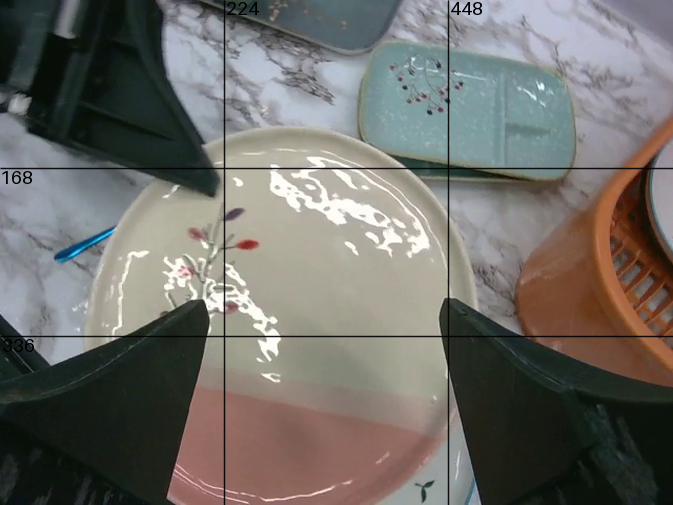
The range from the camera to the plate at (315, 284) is 234 mm.
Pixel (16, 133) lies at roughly 435 mm from the camera.
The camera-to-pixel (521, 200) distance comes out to 426 mm.
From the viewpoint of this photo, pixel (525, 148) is 411 mm away.
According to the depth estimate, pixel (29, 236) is 405 mm from the camera.
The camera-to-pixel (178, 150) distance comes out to 234 mm.
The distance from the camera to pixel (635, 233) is 399 mm.
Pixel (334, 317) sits 230 mm from the camera.
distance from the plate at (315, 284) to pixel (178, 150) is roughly 109 mm
